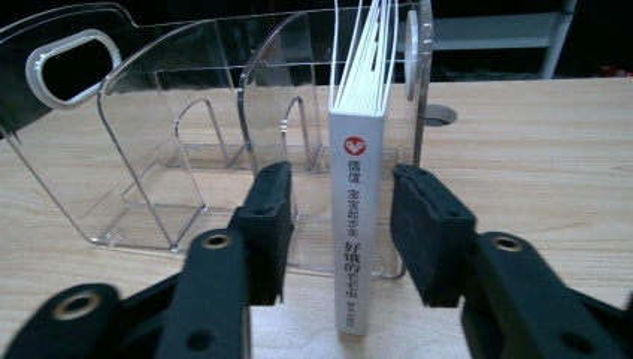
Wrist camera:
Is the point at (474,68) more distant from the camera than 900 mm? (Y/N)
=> Y
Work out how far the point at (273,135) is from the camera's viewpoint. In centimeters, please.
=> 18.8 cm
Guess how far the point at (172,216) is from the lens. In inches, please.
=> 8.9 in
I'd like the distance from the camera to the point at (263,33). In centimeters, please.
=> 26.2 cm
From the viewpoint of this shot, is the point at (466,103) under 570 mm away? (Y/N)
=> Y
